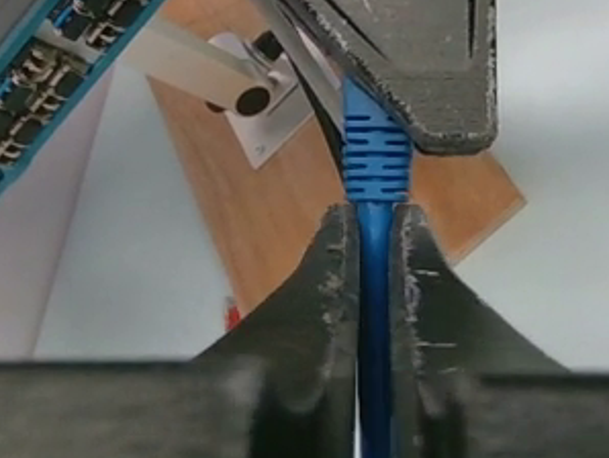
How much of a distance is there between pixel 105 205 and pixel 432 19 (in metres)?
0.679

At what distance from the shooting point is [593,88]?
0.485 metres

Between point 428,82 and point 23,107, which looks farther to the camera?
point 23,107

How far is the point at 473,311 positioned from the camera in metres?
0.096

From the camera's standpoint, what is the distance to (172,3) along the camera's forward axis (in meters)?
0.779

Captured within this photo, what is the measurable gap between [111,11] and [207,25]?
43.4 centimetres

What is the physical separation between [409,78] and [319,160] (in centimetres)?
47.8

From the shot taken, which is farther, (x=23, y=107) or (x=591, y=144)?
(x=591, y=144)

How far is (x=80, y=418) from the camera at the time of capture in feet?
0.118

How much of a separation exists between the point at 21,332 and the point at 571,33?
56.4cm

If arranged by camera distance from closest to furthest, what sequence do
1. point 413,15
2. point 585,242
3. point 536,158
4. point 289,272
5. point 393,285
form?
point 393,285 → point 413,15 → point 585,242 → point 536,158 → point 289,272

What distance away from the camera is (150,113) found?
76.8 cm

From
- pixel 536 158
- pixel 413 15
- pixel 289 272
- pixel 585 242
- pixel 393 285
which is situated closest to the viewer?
pixel 393 285

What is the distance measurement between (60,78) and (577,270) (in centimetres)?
30.7

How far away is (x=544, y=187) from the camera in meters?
0.492

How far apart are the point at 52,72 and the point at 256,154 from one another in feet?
1.064

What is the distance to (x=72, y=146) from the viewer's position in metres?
0.810

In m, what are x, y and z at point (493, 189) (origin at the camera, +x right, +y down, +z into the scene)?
(0.122, -0.026, 0.505)

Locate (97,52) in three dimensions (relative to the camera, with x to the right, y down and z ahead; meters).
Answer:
(-0.084, -0.072, 0.328)

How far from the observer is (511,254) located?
0.496 meters

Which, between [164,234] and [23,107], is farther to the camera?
[164,234]

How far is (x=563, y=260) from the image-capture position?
0.473 meters

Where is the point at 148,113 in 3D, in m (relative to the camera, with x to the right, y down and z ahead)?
(-0.147, -0.111, 0.770)
